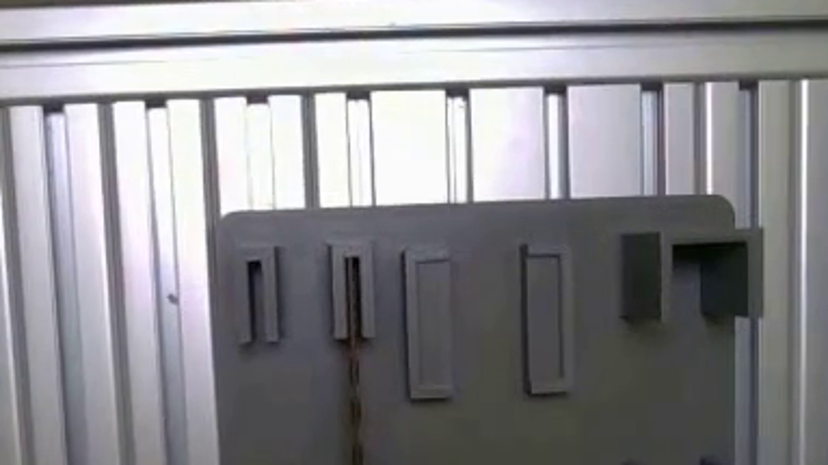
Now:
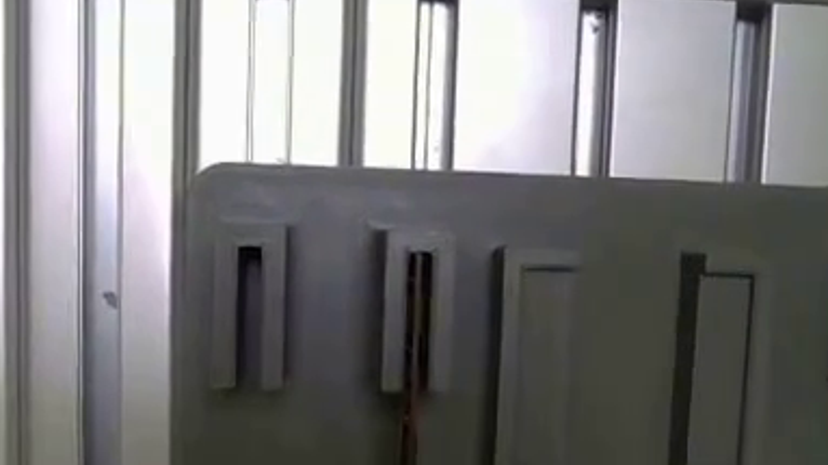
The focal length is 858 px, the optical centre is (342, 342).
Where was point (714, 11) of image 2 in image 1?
[530, 93]
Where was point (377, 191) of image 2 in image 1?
[326, 221]
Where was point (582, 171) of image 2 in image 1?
[454, 199]
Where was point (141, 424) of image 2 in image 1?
[196, 373]
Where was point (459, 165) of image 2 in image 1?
[378, 200]
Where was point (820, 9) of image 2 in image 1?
[596, 87]
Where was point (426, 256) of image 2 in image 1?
[355, 259]
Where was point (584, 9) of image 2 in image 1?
[451, 97]
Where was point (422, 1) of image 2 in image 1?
[350, 101]
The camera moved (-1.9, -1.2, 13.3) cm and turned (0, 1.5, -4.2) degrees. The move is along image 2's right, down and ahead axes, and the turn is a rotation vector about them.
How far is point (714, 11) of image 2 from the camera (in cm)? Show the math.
In image 1: (530, 93)
Lens distortion: small
Corrected for the turn = (530, 93) rotated by (0, -1.5, 4.2) degrees = (524, 108)
Parallax in x = 524 - 714 = -190 px
Pixels from centre = 524 - 342 = 182 px
Depth = (focal length × move right - pixels from centre × move ahead) / parallax = (858 × (-1.9) - 182 × 13.3) / (-190) = (-1630.2 - 2420.6) / (-190) = -4050.8 / (-190) = 21.3 cm
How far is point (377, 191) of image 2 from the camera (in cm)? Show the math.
In image 1: (326, 221)
Lens distortion: small
Corrected for the turn = (326, 221) rotated by (0, -1.5, 4.2) degrees = (312, 219)
Parallax in x = 312 - 377 = -65 px
Pixels from centre = 312 - 342 = -30 px
Depth = (focal length × move right - pixels from centre × move ahead) / parallax = (858 × (-1.9) - (-30) × 13.3) / (-65) = (-1630.2 - (-399)) / (-65) = -1231.2 / (-65) = 18.9 cm
